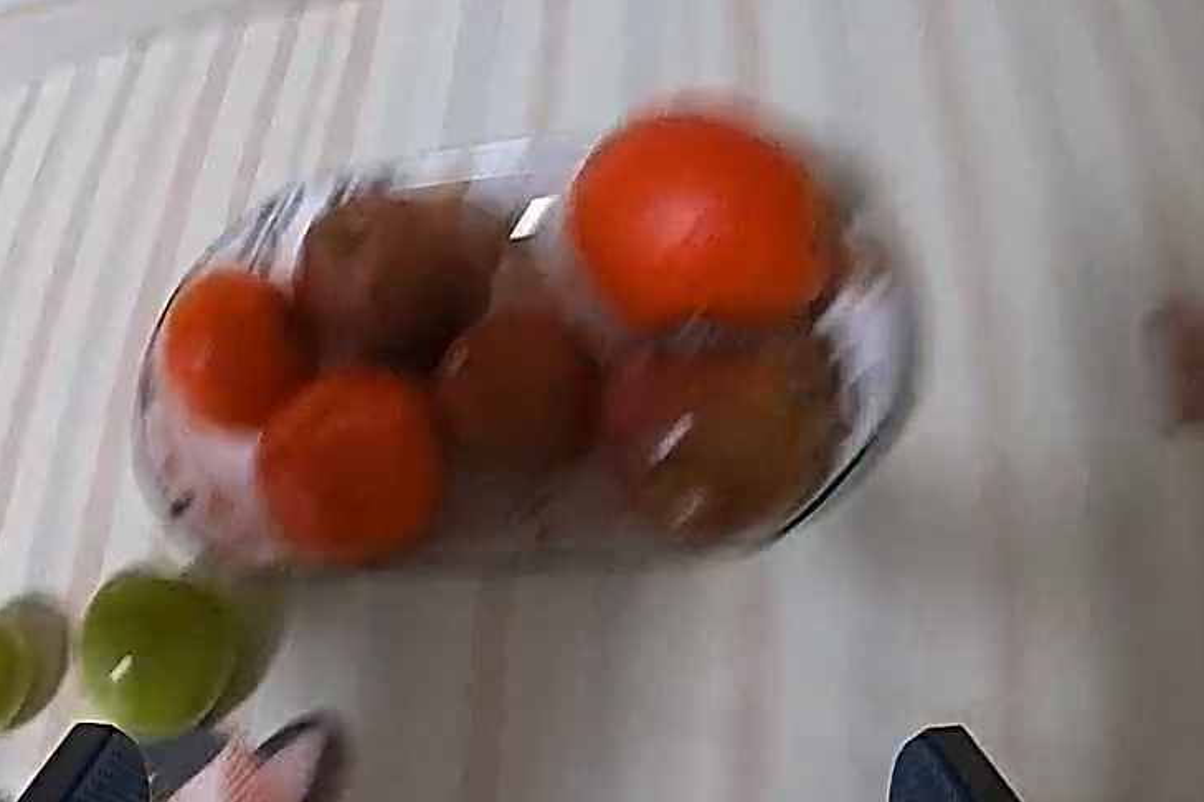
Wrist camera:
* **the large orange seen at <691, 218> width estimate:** 82 mm
